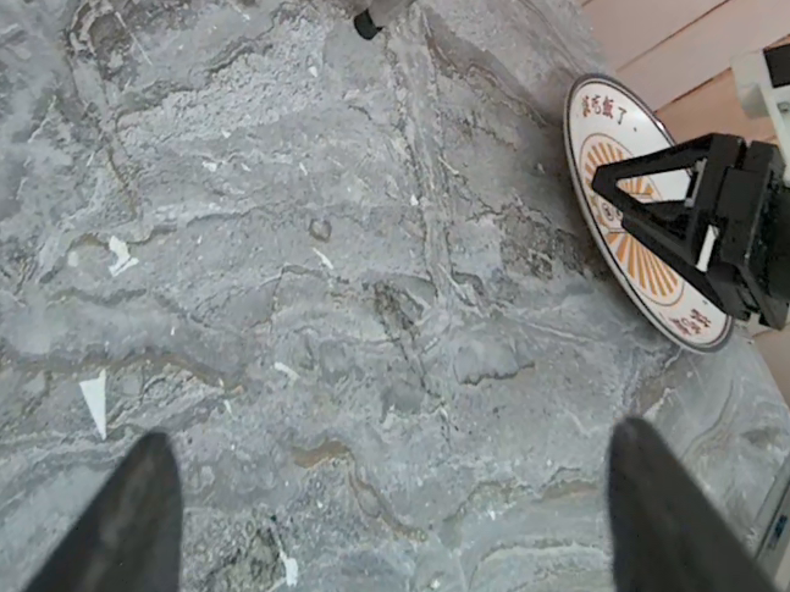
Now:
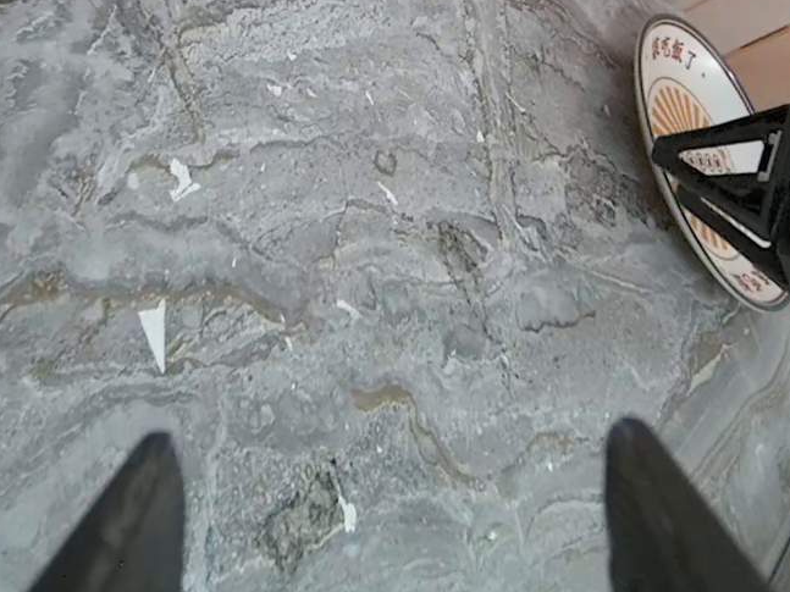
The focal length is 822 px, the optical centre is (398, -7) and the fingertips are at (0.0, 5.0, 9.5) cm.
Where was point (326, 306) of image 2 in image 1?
[264, 369]
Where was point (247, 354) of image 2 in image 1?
[186, 418]
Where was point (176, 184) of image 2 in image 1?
[115, 260]
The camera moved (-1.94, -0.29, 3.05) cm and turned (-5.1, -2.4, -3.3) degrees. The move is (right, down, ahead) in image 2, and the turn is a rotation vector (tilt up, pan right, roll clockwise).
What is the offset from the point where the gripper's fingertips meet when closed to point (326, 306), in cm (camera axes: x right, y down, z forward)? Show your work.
Same point in image 1: (264, 369)
Lens distortion: small
Without the rotation = (264, 369) rotated by (5.1, 2.4, 3.3) degrees = (285, 275)
Shift in x = 285 − 326 = -41 px
Pixels from centre = 285 − 398 = -113 px
Depth = (focal length × move right − pixels from centre × move ahead) / shift = (822 × (-1.94) − (-113) × 3.05) / (-41) = (-1594.68 − (-344.65)) / (-41) = -1250.03 / (-41) = 30.5 cm
Right of the camera ≈ -2.6 cm
Down from the camera ≈ 10.9 cm
Offset = (right, down, depth) − fingertips = (-2.6, 10.9, 30.5) − (0.0, 5.0, 9.5) = (-2.6, 5.9, 21.0) cm
Between the fingers? no
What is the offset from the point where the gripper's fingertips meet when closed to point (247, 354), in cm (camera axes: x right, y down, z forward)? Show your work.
Same point in image 1: (186, 418)
Lens distortion: small, but non-square pixels can throw off triangulation
Estimated depth ≈ 27.7 cm
Right of the camera ≈ -5.1 cm
Down from the camera ≈ 11.4 cm
Offset = (right, down, depth) − fingertips = (-5.1, 11.4, 27.7) − (0.0, 5.0, 9.5) = (-5.1, 6.4, 18.2) cm
Between the fingers? no
